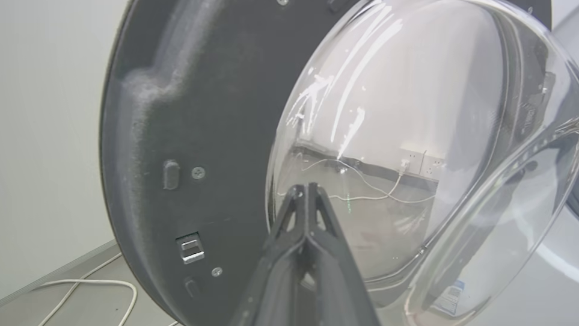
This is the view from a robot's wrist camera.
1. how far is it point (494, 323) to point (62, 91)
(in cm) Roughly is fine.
roughly 105 cm
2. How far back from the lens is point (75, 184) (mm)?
roughly 778 mm
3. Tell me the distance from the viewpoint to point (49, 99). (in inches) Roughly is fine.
roughly 27 in
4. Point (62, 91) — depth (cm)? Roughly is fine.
roughly 70 cm
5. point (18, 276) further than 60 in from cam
no
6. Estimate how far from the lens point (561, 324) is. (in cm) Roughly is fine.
roughly 45 cm
